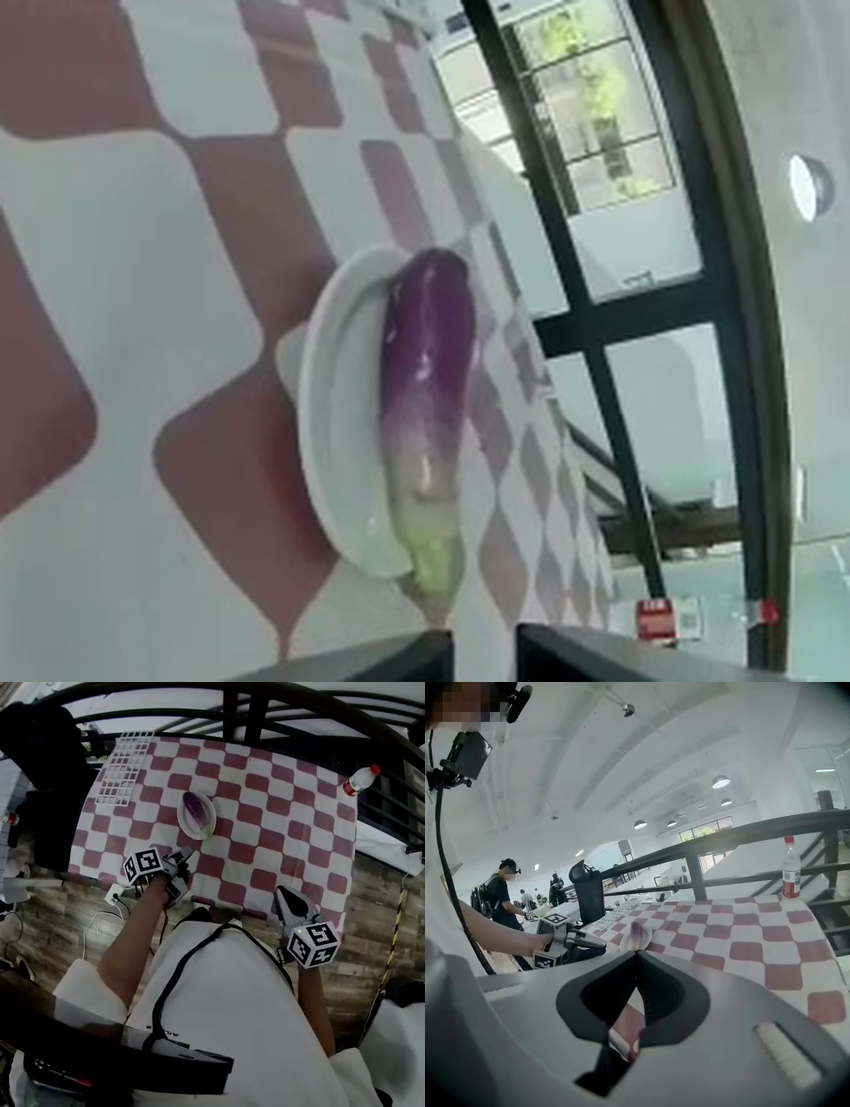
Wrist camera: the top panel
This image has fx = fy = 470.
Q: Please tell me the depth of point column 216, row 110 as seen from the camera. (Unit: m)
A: 0.198 meters.
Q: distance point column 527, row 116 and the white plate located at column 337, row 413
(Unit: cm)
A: 50.0 centimeters.
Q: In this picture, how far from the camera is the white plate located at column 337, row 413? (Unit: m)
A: 0.218 meters.
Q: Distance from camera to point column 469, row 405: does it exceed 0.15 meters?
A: Yes.
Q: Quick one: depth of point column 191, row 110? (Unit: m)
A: 0.184 meters.
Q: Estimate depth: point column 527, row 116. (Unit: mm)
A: 566 millimeters.
